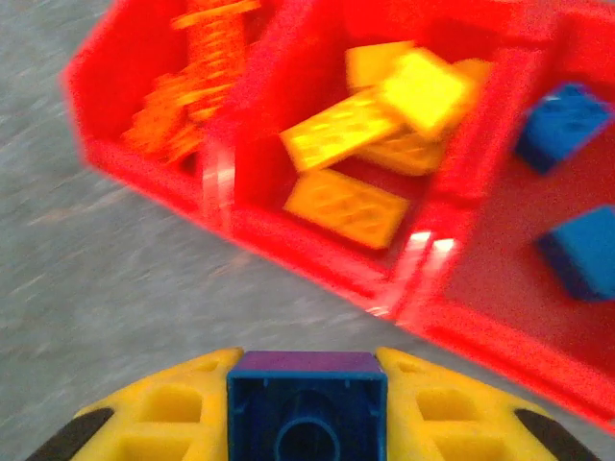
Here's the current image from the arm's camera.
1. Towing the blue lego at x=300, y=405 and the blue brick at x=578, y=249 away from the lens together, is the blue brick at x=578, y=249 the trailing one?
no
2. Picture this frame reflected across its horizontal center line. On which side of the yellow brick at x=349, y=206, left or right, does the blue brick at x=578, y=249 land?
right
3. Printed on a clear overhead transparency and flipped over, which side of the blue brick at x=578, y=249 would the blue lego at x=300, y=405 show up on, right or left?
right
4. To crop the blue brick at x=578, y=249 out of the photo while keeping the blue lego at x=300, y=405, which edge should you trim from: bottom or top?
top
